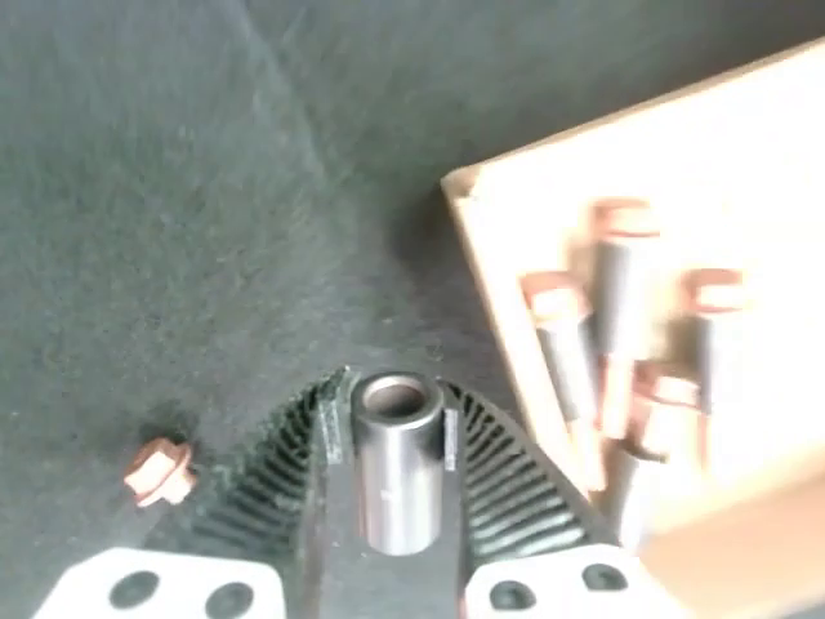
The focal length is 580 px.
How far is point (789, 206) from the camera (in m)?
0.193
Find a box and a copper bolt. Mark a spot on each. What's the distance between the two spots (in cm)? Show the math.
Box: at (723, 154), depth ≈ 18.4 cm
Copper bolt: at (159, 473), depth ≈ 18.3 cm
Offset in the image plane ≈ 20.2 cm
Depth offset = 18.4 - 18.3 = 0.1 cm
Distance = sqrt(offset in the image plane^2 + depth offset^2) = sqrt(20.2^2 + 0.1^2) = 20.2 cm
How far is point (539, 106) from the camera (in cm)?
17.9
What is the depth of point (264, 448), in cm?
10.1
